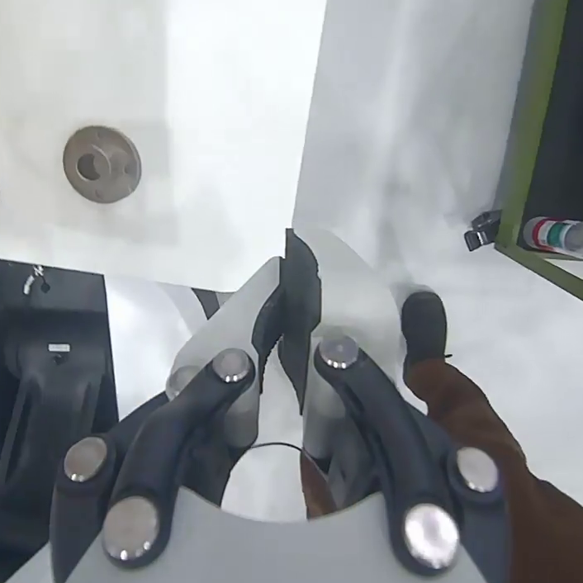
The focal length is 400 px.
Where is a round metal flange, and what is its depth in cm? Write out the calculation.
Location: (101, 158)
Endpoints: (63, 164), (140, 164)
Size in the image = 140 - 63 = 77 px
Real size ≈ 5.3 cm
Depth = focal length · real size / size in the image = 400 · 5.3 / 77 = 27.5 cm
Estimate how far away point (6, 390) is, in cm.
77.3
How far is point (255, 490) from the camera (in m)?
1.15
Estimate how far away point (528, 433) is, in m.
1.07
